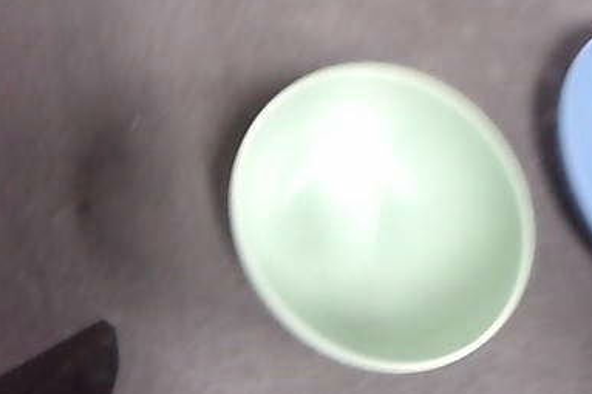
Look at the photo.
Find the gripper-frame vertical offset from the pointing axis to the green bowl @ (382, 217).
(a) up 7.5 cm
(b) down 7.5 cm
b
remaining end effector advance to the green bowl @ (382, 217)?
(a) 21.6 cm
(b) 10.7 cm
a
